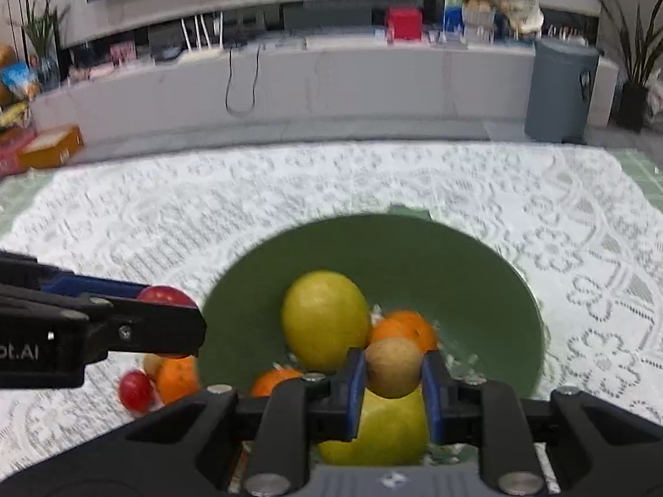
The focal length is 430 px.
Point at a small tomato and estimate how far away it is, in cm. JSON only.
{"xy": [136, 390], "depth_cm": 25.0}
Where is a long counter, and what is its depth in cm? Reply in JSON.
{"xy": [285, 78], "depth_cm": 156.8}
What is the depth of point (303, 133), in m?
1.599
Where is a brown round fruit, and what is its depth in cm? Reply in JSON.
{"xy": [393, 367], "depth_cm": 13.7}
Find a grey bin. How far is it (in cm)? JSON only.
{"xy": [563, 98], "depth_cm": 143.5}
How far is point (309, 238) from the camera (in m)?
0.297
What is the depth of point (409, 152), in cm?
56.1
